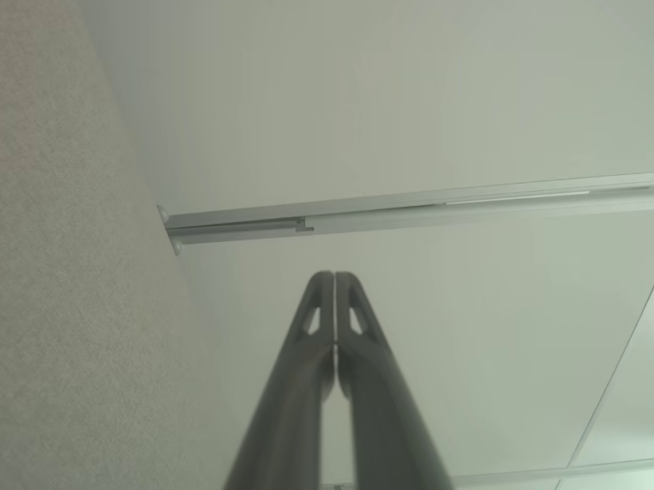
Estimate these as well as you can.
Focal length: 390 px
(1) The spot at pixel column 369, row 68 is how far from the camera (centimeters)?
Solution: 56.6 centimeters
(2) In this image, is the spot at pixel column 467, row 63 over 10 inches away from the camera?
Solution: Yes
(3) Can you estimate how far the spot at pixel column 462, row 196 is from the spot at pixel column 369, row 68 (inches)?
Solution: 10.5 inches
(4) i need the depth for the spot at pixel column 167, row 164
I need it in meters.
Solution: 0.659 meters
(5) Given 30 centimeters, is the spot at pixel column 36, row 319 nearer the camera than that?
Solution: Yes
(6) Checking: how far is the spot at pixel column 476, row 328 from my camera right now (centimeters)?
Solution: 82.8 centimeters
